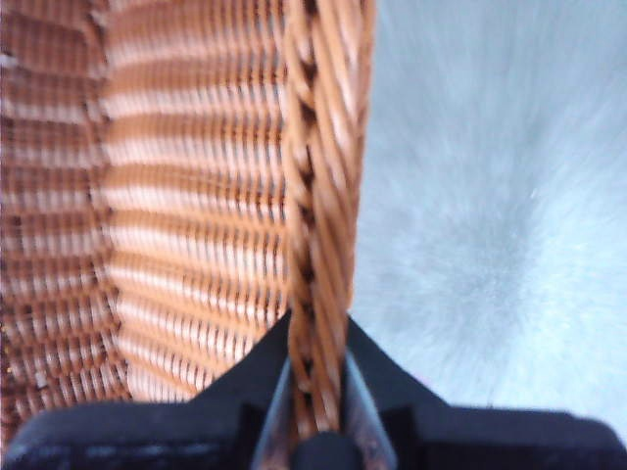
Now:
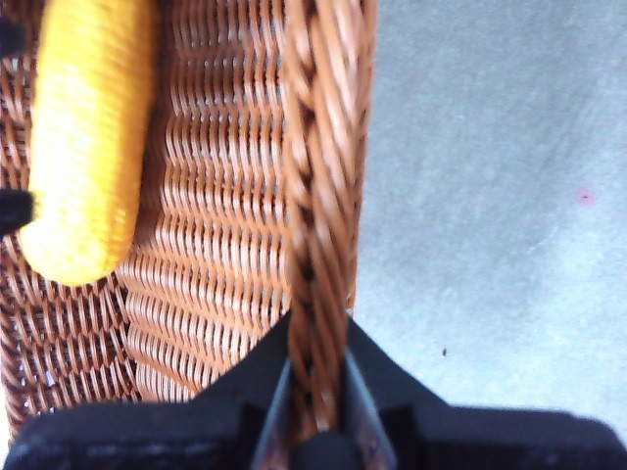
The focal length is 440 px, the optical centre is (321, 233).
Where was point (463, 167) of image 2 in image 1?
hidden
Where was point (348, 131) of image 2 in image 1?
moved
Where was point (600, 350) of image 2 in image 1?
out of view
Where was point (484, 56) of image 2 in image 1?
hidden
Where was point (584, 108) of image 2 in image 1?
[396, 290]
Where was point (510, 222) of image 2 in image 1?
hidden
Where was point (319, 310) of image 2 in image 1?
moved
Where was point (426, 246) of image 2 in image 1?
hidden
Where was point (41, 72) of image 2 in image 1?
out of view
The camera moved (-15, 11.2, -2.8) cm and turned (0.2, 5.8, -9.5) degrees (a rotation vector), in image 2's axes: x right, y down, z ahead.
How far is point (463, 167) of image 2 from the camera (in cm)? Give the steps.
Same point in image 1: hidden, so can't triangulate
Depth ≈ 29.2 cm
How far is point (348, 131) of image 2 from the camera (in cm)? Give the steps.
Same point in image 1: it moved, so can't triangulate
Depth ≈ 9.1 cm
